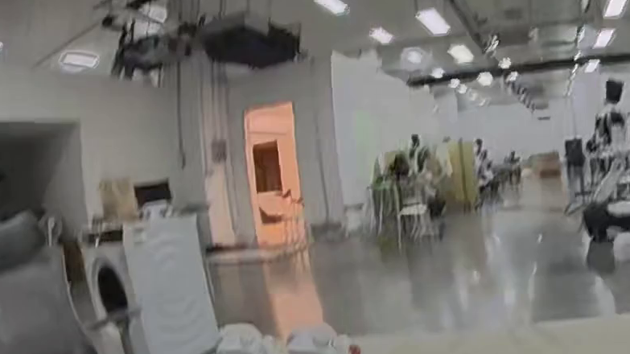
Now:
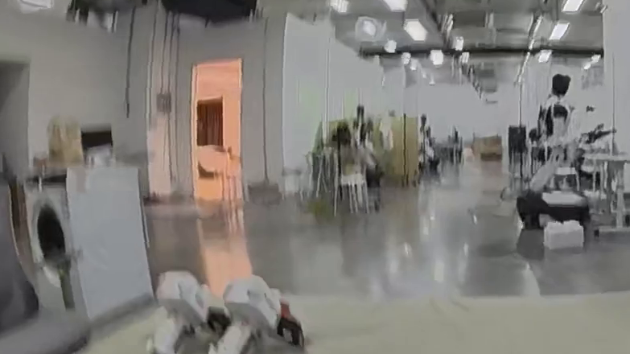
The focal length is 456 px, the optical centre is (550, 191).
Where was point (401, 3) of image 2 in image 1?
[443, 28]
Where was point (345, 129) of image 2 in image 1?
[402, 160]
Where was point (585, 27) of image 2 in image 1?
[629, 31]
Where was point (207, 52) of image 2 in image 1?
[256, 97]
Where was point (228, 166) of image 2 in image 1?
[288, 208]
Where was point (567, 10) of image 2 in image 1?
[610, 16]
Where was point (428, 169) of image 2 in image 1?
[488, 192]
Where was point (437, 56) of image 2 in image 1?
[485, 78]
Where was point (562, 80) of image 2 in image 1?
[615, 86]
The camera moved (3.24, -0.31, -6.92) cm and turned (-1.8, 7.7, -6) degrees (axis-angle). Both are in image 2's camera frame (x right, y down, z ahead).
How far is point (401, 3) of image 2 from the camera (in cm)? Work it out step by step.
In image 1: (443, 28)
Lens distortion: too large to triangulate
Depth by eye ≈ 697.9 cm
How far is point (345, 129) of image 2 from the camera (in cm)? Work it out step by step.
In image 1: (402, 160)
Lens distortion: too large to triangulate
Depth by eye ≈ 614.0 cm
